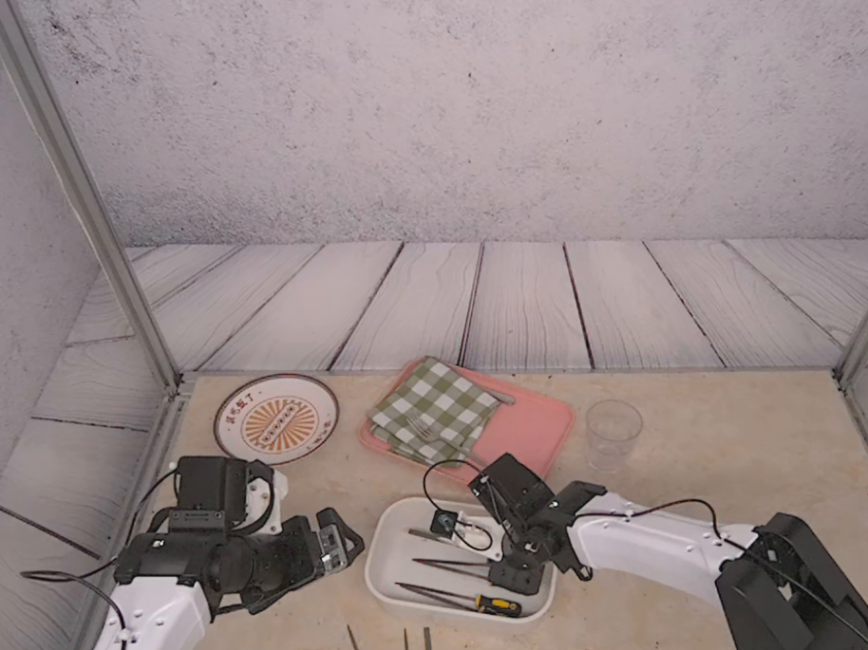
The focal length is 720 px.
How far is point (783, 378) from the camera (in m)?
1.238
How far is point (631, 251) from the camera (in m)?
1.093
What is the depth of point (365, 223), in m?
1.056
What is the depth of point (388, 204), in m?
1.035
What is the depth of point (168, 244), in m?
1.075
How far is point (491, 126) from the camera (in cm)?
95.1
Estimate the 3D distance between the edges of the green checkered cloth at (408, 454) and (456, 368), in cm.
17.6
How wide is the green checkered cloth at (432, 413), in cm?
17.9
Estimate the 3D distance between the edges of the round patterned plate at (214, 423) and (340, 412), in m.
0.203
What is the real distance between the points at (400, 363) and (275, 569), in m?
0.601
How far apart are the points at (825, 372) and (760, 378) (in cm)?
11.7
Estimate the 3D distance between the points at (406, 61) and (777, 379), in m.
0.795
